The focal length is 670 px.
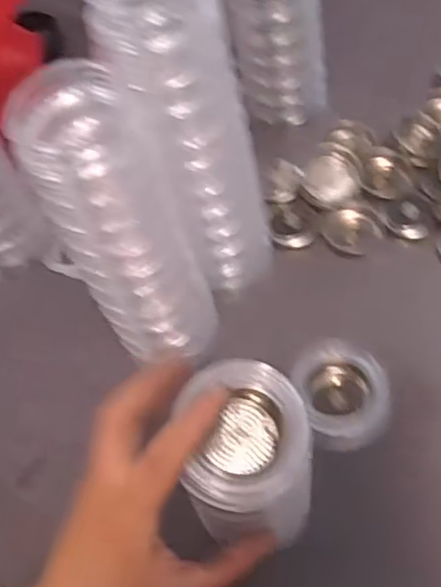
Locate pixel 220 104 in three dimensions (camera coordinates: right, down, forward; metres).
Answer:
(0.001, -0.105, 0.382)

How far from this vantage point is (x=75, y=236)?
0.376 m

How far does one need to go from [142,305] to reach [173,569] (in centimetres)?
16.8

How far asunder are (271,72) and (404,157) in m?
0.129

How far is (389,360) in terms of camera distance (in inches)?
18.70

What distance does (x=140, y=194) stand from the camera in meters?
0.356

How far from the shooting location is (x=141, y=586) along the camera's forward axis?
11.64 inches

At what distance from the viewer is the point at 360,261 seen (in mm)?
503

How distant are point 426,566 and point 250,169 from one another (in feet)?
0.887

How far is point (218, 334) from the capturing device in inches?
18.96

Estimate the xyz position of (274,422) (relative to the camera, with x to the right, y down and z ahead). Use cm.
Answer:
(2.6, 6.2, 31.6)

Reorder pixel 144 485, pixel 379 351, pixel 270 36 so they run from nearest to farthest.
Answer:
1. pixel 144 485
2. pixel 379 351
3. pixel 270 36

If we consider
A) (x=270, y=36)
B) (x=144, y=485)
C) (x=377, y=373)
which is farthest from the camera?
(x=270, y=36)

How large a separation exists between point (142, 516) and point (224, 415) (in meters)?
0.057

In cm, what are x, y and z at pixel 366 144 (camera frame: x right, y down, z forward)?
(12.0, -12.2, 55.0)

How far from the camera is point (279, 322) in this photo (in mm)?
492

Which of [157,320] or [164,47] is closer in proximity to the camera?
[164,47]

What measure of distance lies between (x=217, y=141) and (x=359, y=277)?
0.166m

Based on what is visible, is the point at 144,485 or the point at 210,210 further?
the point at 210,210

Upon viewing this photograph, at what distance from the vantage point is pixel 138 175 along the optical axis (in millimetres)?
350

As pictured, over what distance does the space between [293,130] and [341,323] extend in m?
0.215

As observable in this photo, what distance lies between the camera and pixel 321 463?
1.336 feet

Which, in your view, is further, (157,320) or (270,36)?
(270,36)
